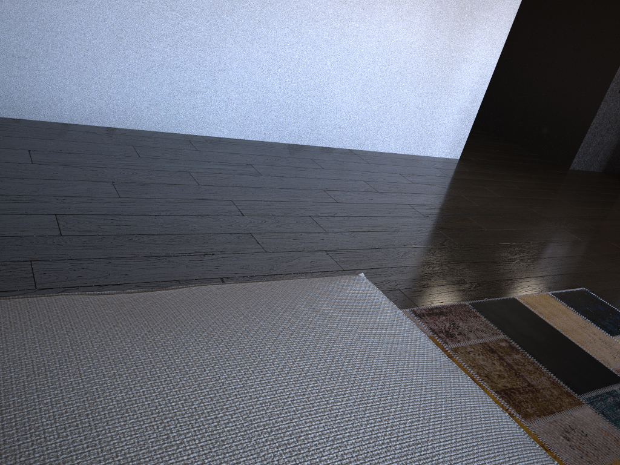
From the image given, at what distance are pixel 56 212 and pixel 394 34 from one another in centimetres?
238

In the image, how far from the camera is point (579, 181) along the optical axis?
15.3ft

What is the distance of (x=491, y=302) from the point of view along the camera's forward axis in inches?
83.0

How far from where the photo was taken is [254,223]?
2.21 meters

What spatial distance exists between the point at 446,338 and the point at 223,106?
1.92 m

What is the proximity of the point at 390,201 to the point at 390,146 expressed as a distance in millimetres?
1031

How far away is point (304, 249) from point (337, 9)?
66.5 inches

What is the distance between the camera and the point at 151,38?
2.69 meters

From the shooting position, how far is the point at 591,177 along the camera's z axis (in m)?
5.00

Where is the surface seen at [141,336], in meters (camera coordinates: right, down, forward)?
(-0.26, 0.15, 0.82)

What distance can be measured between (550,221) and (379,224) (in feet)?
4.62

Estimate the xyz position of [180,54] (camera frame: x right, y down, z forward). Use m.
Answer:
(-0.67, -0.94, 2.80)

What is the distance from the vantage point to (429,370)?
0.97 meters

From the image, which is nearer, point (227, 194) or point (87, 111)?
point (227, 194)

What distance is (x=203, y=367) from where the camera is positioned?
30.6 inches

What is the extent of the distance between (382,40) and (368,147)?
0.71 metres

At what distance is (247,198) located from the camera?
243 centimetres

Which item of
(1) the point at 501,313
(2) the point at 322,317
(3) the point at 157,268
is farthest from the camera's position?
(1) the point at 501,313

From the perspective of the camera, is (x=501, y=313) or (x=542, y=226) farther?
(x=542, y=226)

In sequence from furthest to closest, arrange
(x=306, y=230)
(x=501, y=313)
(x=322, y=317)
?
(x=306, y=230) → (x=501, y=313) → (x=322, y=317)

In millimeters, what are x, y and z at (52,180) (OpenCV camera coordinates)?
(-1003, -217, 2090)

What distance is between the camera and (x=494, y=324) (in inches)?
76.8

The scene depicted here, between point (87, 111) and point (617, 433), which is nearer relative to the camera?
point (617, 433)
